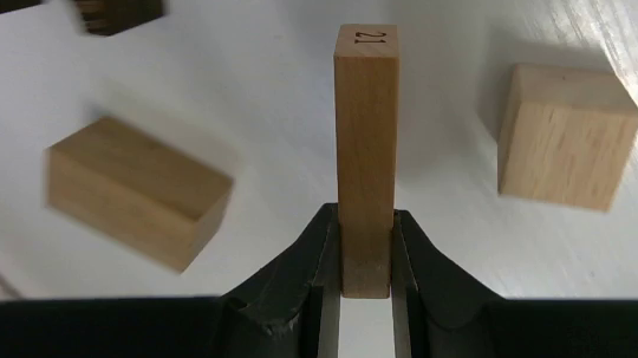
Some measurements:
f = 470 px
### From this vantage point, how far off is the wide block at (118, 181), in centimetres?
Depth: 16.3 centimetres.

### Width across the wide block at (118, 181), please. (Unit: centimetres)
3.9 centimetres

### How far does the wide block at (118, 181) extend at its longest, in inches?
Roughly 2.5 inches.

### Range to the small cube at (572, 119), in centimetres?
About 11.2 centimetres from the camera.

